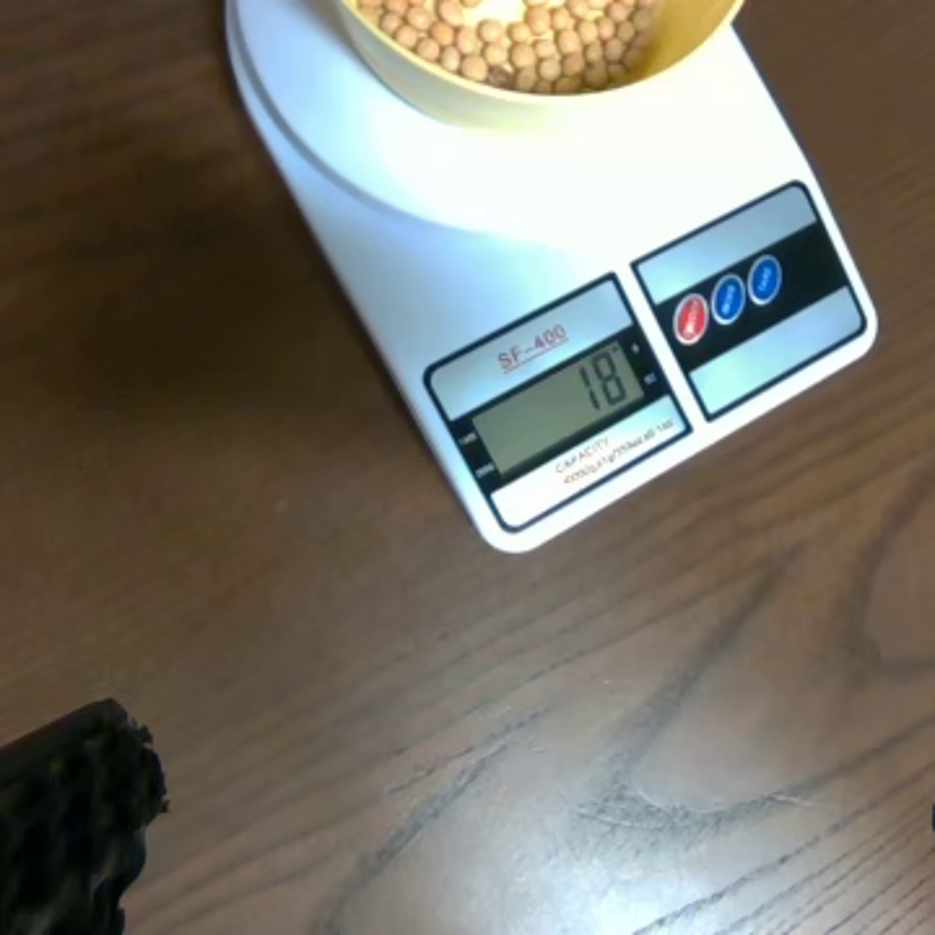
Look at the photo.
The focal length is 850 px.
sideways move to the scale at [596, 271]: 12 millimetres to the right.
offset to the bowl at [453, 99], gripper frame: 24 millimetres to the left, 62 millimetres up, 151 millimetres forward.
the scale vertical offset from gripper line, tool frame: 13 millimetres up.
